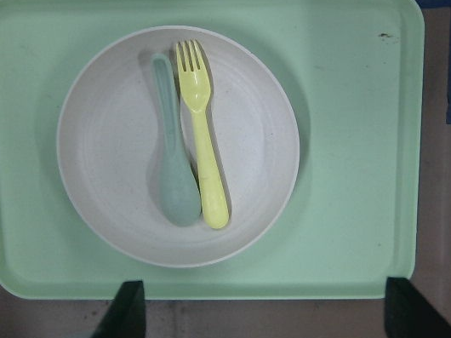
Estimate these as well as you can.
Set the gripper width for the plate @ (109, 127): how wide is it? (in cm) 20.2 cm.
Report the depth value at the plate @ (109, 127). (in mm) 343 mm.
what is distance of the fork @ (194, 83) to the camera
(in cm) 33.1 cm.
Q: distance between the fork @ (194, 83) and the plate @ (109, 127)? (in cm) 8.4 cm.
